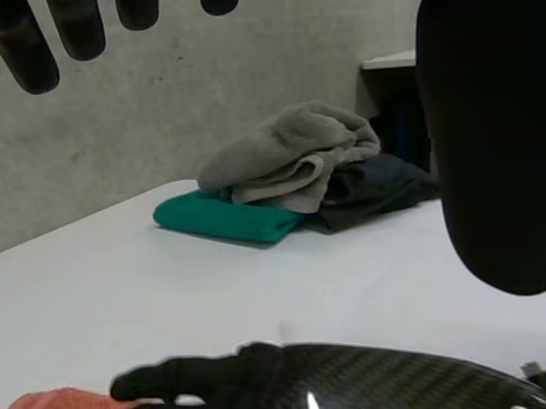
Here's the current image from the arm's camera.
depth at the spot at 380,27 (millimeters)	1891
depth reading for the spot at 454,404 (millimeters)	165
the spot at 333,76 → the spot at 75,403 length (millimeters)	1428
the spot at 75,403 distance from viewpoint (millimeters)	320
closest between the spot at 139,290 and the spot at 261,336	spot at 261,336
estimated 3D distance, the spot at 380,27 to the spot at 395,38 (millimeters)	180
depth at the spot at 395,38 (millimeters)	2045
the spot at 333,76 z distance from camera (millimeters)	1602
